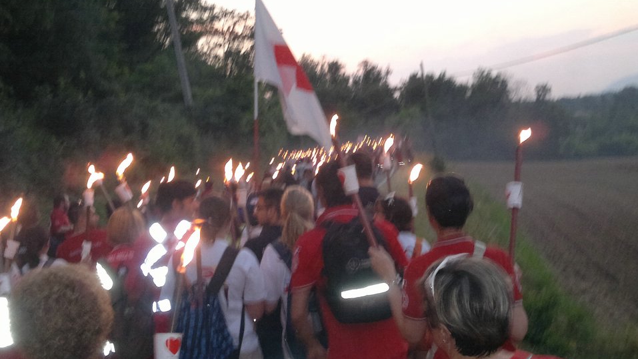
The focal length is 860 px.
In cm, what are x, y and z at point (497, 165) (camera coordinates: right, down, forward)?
(910, -73, 4376)

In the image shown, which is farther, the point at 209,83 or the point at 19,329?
the point at 209,83

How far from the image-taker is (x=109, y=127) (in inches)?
1110

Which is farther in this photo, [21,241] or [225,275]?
[21,241]

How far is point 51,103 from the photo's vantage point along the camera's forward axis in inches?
1027

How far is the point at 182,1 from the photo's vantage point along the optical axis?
40453 millimetres

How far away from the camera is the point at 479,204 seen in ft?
85.3

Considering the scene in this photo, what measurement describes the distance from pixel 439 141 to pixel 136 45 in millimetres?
16686

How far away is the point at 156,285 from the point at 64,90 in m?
22.9

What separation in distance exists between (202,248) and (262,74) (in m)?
1.18

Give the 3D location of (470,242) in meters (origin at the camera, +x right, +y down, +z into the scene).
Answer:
(0.71, 0.29, 4.00)

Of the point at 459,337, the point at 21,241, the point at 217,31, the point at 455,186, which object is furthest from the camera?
the point at 217,31

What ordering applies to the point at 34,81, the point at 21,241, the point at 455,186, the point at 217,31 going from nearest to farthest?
the point at 455,186 → the point at 21,241 → the point at 34,81 → the point at 217,31

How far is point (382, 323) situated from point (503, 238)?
1332 centimetres

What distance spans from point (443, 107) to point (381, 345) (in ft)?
143

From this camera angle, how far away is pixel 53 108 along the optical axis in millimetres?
26166

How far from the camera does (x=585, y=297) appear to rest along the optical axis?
583 inches

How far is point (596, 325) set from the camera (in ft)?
39.1

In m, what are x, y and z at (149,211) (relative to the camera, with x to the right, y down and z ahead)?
(-2.24, 0.42, 11.52)

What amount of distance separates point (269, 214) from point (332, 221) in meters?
1.80

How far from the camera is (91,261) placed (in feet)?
21.6

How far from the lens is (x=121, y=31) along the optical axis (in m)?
39.6

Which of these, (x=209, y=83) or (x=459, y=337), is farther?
(x=209, y=83)
